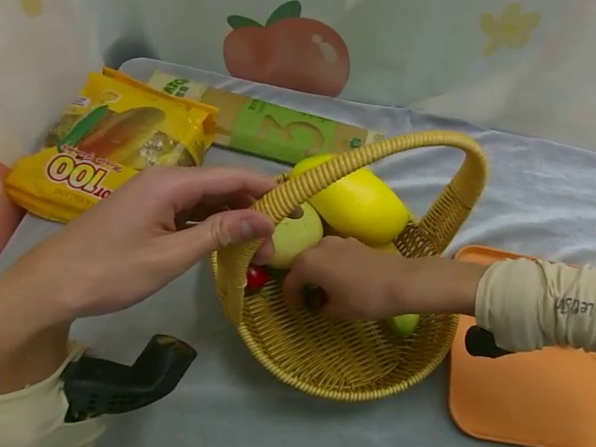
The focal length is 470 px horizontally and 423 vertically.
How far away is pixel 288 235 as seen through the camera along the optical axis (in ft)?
1.408

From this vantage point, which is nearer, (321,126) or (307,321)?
(307,321)

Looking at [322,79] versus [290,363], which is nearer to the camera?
[290,363]

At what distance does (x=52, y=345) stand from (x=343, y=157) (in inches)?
7.09

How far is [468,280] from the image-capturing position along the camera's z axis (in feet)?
0.962

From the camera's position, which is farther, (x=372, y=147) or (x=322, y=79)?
(x=322, y=79)

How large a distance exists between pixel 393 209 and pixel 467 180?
102 mm

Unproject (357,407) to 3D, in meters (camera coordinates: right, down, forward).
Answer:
(0.053, 0.180, 0.417)

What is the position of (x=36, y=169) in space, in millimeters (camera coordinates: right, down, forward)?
(-235, -55, 464)

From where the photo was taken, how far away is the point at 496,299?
0.909 feet

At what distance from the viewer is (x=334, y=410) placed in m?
0.412

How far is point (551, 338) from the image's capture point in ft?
0.887

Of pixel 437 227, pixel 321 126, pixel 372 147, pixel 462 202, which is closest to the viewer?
pixel 372 147

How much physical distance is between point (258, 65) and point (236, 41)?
0.041m

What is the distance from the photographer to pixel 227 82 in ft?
2.016

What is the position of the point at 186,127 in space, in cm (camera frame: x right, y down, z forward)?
(-10.9, -10.6, 48.9)

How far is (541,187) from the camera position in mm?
584

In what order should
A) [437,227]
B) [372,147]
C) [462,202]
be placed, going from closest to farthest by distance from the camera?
[372,147]
[462,202]
[437,227]

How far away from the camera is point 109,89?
488 millimetres

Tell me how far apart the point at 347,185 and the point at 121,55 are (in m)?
0.419

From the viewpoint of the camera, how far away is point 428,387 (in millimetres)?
429

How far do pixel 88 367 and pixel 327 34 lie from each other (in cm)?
46.1

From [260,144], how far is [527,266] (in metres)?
0.356
